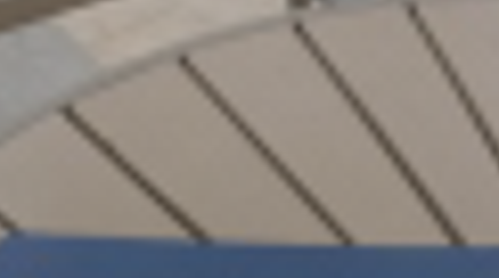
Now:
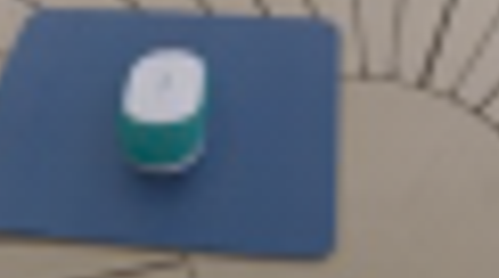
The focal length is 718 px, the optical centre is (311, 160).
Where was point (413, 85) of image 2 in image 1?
out of view
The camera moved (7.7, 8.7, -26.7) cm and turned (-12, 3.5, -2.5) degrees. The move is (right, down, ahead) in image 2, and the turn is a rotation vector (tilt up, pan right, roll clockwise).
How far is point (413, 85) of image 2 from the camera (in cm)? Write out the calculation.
Same point in image 1: out of view, so can't triangulate
Depth ~ 53.1 cm
